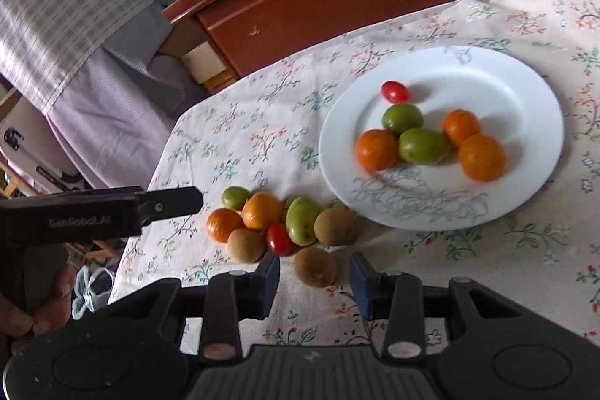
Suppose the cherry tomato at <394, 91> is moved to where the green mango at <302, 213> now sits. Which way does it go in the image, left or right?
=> left
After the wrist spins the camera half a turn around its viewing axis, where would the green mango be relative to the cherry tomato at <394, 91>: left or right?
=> right
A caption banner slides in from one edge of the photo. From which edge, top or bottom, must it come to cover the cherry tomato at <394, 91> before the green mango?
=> top
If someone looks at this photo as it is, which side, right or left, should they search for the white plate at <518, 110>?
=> right
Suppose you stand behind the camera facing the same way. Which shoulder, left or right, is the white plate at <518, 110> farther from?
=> left
